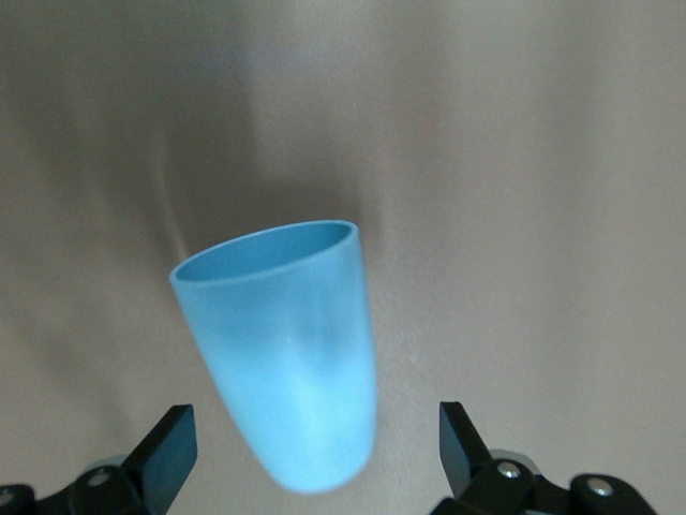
range to the spot at pixel (418, 325): 221 millimetres
Distance (the spot at pixel (397, 262), the spot at pixel (487, 339)): 70 millimetres
range to the spot at pixel (436, 111): 206 millimetres
the spot at pixel (599, 130) observed depth: 216 millimetres
distance from camera to the spot at pixel (397, 262): 213 millimetres
the spot at pixel (487, 339) observed depth: 230 millimetres
lens-to-spot at pixel (450, 342) distance: 226 millimetres
